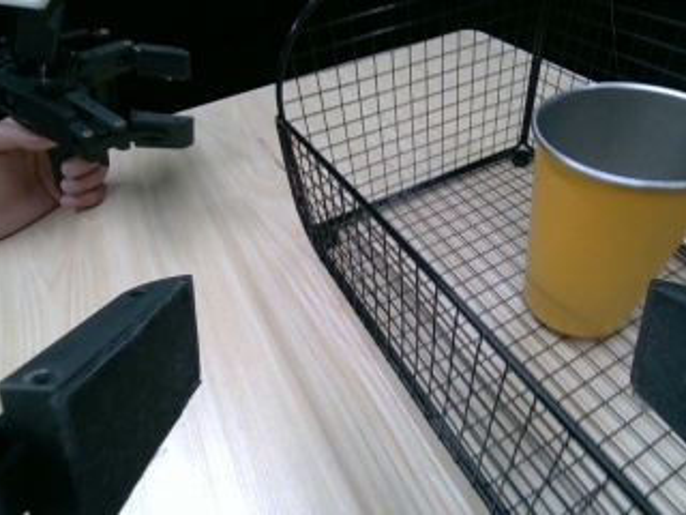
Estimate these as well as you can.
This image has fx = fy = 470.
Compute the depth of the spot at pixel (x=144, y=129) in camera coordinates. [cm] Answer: Roughly 32.7 cm.
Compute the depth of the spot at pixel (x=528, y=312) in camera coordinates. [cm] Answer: Roughly 27.4 cm.
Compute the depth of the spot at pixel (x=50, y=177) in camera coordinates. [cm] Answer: Roughly 39.9 cm.
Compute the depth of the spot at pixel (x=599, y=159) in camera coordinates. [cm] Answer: Roughly 24.5 cm.
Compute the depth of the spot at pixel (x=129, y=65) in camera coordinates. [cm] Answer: Roughly 39.1 cm.
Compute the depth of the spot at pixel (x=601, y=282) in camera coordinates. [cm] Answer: Roughly 21.1 cm.
